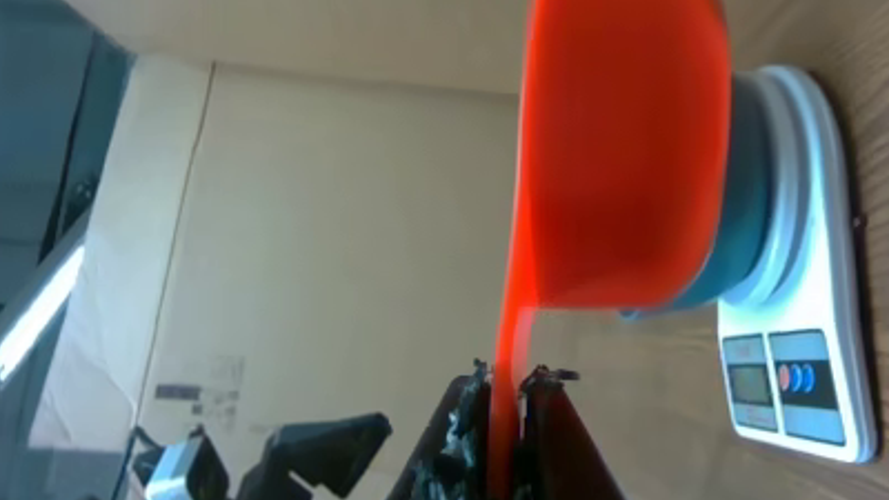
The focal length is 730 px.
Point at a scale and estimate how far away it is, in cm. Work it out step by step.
Position in the image: (790, 321)
Edges: (761, 70), (805, 452)
Size in the image = √((805 − 761)² + (452 − 70)²) = 385 px
Real size ≈ 20.9 cm
Depth = focal length × real size ÷ size in the image = 730 × 20.9 ÷ 385 = 39.6 cm
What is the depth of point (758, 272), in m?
0.392
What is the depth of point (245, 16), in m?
0.928
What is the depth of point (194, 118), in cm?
111.9
